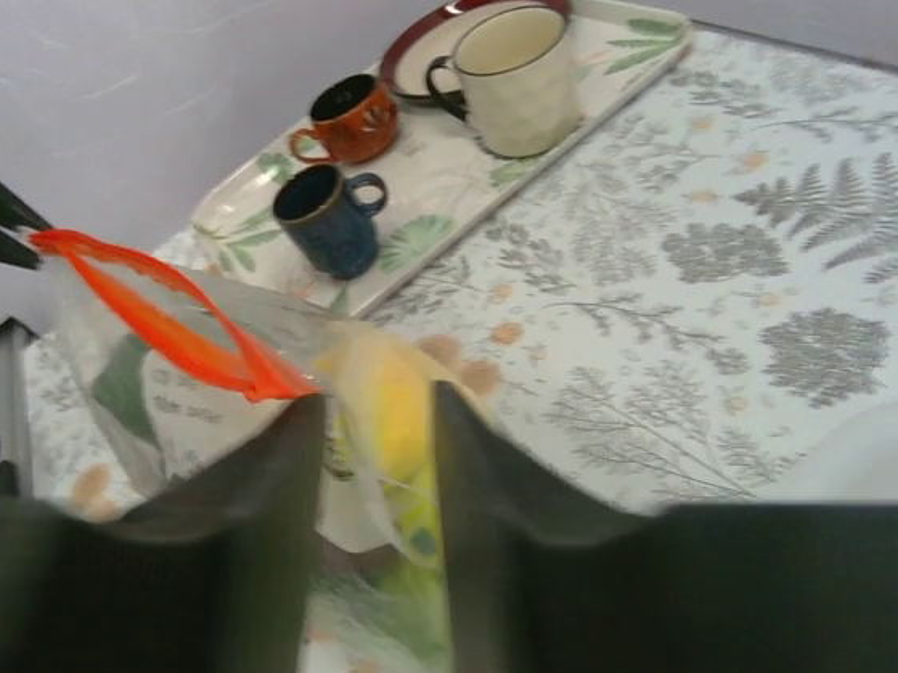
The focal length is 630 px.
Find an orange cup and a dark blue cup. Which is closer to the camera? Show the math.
Orange cup: pixel (354, 116), depth ≈ 57.0 cm
Dark blue cup: pixel (317, 211), depth ≈ 50.9 cm
Compare the depths: 50.9 < 57.0
Closer: dark blue cup
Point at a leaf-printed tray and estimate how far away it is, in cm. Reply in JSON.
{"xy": [445, 183], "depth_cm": 54.9}
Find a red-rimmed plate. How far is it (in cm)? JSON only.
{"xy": [432, 39], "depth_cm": 69.8}
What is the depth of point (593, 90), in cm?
54.4
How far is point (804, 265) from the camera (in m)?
0.370
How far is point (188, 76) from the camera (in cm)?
68.6
